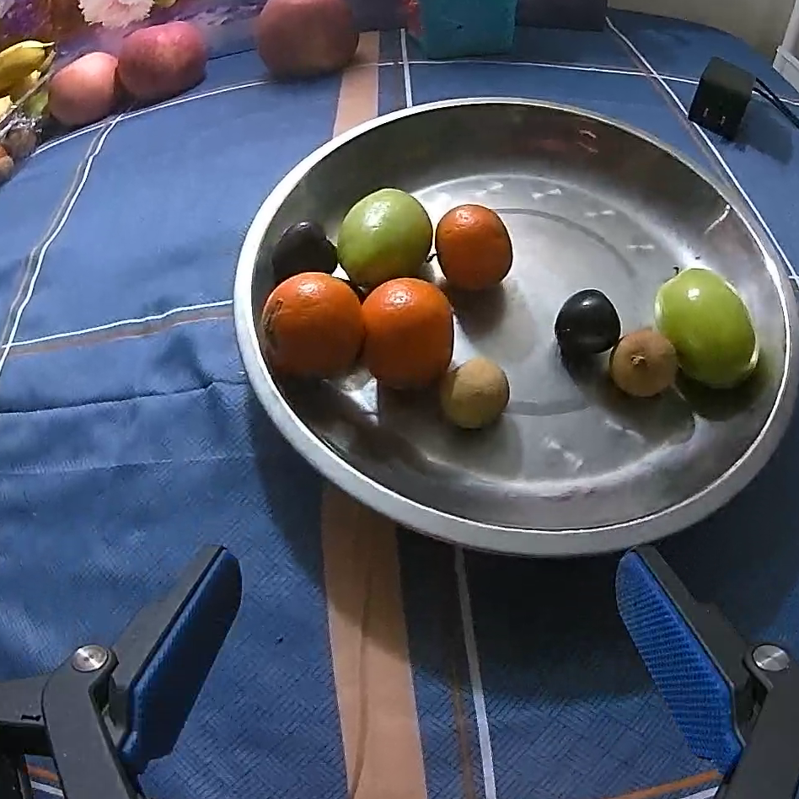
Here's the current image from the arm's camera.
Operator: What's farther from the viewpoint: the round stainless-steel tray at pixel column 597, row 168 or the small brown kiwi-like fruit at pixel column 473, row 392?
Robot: The round stainless-steel tray sits farther back.
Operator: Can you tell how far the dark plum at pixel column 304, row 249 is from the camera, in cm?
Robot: It's roughly 20 centimetres from the lens.
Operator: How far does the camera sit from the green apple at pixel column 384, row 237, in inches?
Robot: Depth: 8 inches.
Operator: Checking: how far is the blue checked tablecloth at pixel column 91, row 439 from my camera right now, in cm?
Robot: Somewhere near 19 centimetres.
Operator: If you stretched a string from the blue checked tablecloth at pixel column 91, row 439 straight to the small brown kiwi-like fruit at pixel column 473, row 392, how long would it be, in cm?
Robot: 17 centimetres or so.
